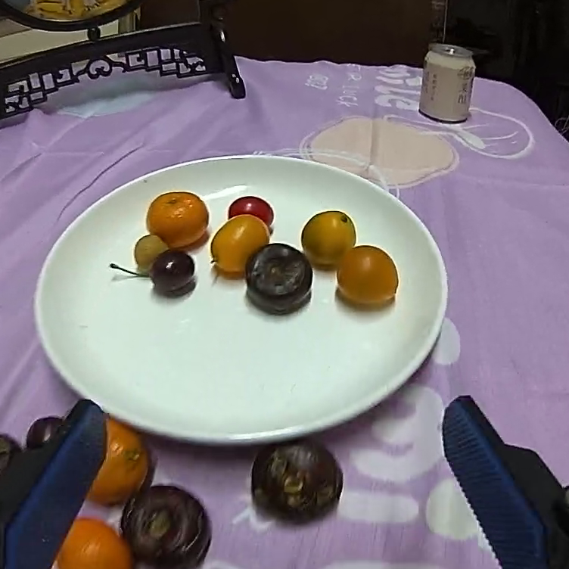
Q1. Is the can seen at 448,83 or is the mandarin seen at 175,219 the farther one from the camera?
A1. the can

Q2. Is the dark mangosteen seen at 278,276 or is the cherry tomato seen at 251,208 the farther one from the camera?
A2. the cherry tomato

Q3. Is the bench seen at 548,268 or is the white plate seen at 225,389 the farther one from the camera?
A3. the bench

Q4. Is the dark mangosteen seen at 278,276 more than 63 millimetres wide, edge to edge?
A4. nope

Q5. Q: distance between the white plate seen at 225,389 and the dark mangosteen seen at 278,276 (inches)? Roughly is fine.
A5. 3 inches

